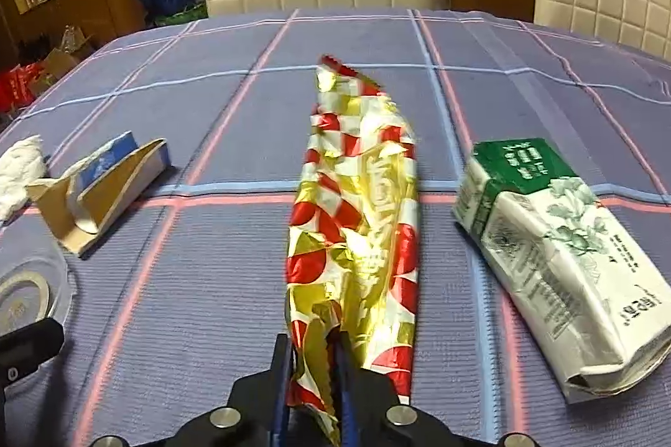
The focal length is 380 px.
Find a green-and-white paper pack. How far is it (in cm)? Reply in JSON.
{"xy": [561, 260], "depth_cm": 10.4}
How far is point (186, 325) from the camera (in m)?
0.148
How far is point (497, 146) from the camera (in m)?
0.141
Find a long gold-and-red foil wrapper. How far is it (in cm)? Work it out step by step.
Position in the image: (356, 223)
Endpoints: (287, 251), (418, 251)
Apparent size = 418 - 287 = 131 px
Real size ≈ 5.1 cm
Depth = focal length · real size / apparent size = 380 · 5.1 / 131 = 14.8 cm
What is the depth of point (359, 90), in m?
0.199
